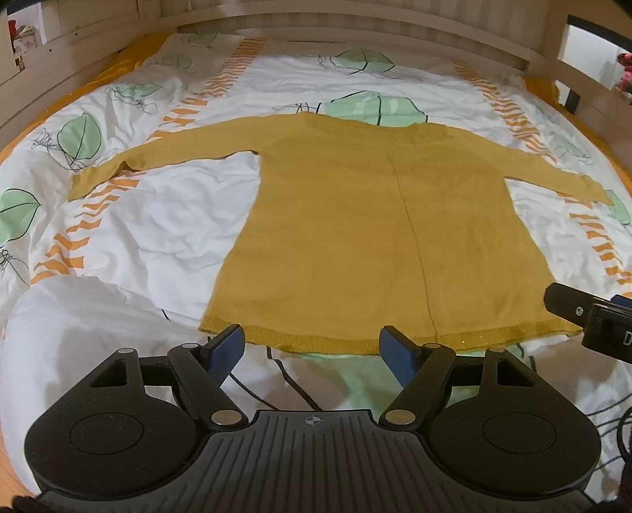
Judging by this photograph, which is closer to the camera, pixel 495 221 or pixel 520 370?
pixel 520 370

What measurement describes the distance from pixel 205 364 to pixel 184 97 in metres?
0.71

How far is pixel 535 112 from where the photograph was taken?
0.61m

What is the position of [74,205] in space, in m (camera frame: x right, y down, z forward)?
(-0.381, -0.093, 0.352)

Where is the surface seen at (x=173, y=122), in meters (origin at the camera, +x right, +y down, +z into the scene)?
(-0.287, -0.292, 0.510)

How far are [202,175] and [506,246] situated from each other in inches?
16.33

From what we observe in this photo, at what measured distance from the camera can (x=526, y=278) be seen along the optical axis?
0.27 metres

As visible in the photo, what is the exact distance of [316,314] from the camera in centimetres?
25.1

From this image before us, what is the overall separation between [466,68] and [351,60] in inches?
18.41

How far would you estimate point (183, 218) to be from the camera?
1.082 feet

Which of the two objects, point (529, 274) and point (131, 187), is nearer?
point (529, 274)

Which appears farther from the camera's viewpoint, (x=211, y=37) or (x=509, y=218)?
(x=211, y=37)

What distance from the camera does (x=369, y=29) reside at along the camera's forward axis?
92.0cm

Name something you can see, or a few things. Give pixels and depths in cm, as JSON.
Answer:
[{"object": "white duvet", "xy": [158, 220], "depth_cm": 32.7}, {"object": "mustard-yellow knit sweater", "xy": [356, 220], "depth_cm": 32.6}]

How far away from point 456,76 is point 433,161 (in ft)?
2.23

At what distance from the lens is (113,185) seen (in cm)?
36.1

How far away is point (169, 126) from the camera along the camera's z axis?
502mm

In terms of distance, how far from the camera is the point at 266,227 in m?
0.32
